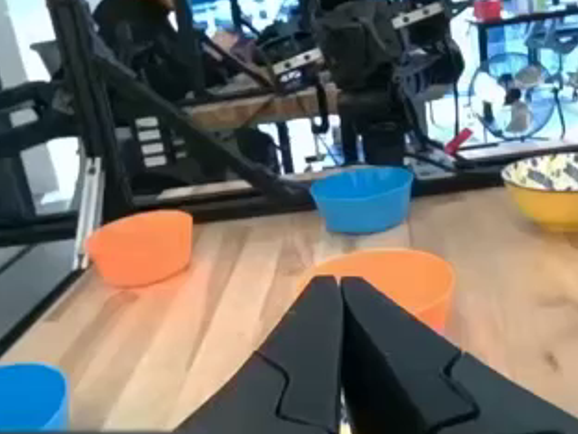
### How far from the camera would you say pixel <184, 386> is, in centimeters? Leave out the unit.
44.5

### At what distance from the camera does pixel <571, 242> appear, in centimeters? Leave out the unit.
55.9

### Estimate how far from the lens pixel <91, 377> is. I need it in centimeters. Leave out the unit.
47.8

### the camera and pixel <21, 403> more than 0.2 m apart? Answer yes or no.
yes

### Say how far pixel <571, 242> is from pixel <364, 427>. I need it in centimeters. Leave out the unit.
53.7

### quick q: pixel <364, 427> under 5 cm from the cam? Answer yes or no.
no

